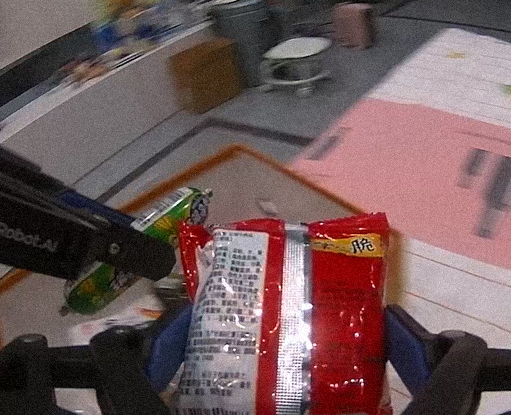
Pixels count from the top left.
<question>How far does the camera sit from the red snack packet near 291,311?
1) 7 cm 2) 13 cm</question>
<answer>2) 13 cm</answer>
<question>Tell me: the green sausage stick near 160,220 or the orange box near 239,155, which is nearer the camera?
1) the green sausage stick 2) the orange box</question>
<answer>1) the green sausage stick</answer>
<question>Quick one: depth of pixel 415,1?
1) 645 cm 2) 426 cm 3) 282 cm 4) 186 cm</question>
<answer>3) 282 cm</answer>
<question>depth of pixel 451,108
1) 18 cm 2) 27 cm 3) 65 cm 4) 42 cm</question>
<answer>3) 65 cm</answer>
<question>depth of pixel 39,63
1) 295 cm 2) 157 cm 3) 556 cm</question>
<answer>2) 157 cm</answer>
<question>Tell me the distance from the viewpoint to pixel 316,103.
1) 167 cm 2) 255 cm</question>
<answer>1) 167 cm</answer>
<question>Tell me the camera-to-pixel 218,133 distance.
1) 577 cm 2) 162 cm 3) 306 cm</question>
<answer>2) 162 cm</answer>
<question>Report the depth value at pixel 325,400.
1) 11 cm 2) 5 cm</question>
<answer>1) 11 cm</answer>
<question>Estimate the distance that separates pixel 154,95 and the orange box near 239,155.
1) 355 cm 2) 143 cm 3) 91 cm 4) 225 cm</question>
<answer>2) 143 cm</answer>
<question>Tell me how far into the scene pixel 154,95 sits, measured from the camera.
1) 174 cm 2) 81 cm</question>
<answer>1) 174 cm</answer>
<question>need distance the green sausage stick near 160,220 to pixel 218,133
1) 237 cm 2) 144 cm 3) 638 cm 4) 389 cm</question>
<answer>2) 144 cm</answer>
